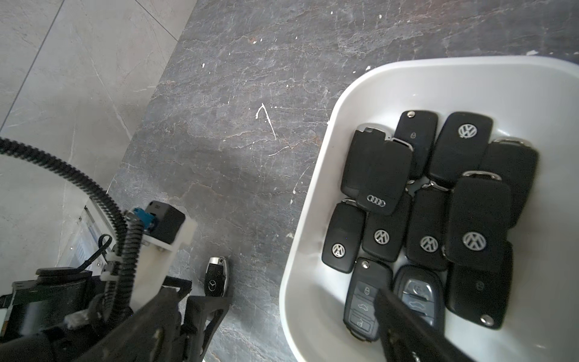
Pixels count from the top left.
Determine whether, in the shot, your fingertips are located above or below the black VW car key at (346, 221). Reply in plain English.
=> In the shot, the fingertips are below the black VW car key at (346, 221).
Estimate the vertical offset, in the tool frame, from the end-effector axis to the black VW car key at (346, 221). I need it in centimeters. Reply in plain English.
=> For the arm to point straight at the black VW car key at (346, 221), its up/down shift in the gripper's frame is 4.0 cm down.
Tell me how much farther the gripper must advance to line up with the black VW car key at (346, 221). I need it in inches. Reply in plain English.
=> Ignoring sideways offset, the black VW car key at (346, 221) is ahead of the fingertips along the gripper's axis by 4.2 in.
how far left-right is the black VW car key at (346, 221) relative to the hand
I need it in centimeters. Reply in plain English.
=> The off-center distance of the black VW car key at (346, 221) from the gripper centerline is 6.9 cm to the right.
